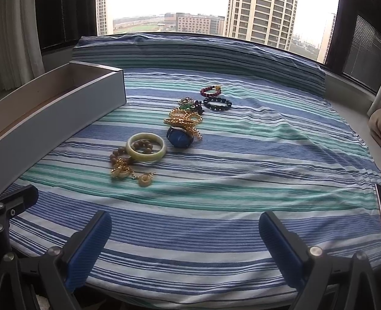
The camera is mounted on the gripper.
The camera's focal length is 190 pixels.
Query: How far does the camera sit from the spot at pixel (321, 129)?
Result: approximately 47.4cm
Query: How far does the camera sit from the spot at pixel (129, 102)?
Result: approximately 48.4cm
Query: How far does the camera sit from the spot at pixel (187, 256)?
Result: approximately 21.8cm
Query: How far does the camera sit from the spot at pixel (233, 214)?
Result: approximately 26.9cm
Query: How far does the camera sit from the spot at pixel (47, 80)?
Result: approximately 46.0cm
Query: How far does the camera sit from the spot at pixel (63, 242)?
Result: approximately 20.2cm
